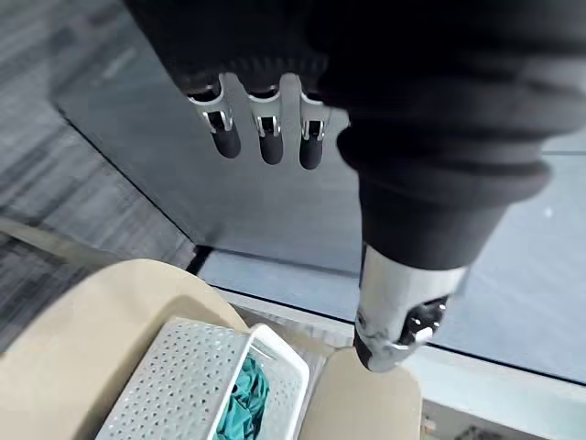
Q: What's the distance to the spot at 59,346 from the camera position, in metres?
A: 0.244
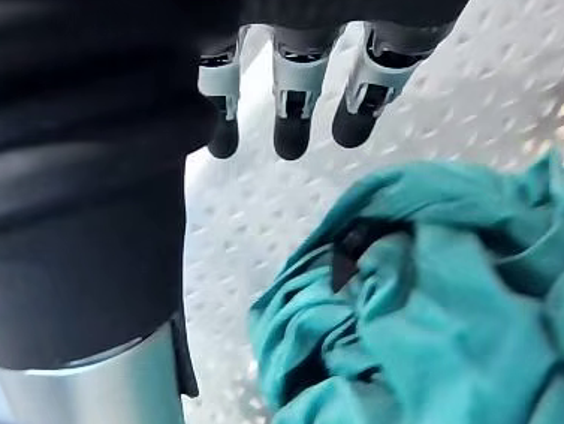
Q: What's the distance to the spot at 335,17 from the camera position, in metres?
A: 0.088
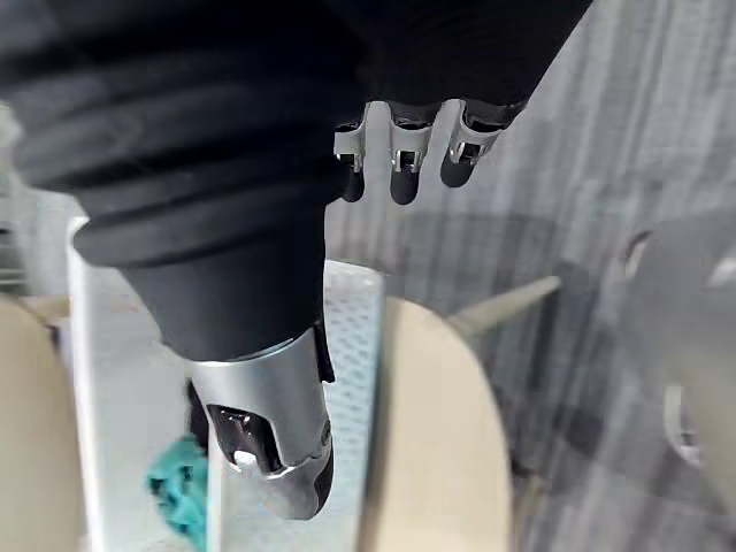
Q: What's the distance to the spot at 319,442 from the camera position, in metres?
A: 0.078
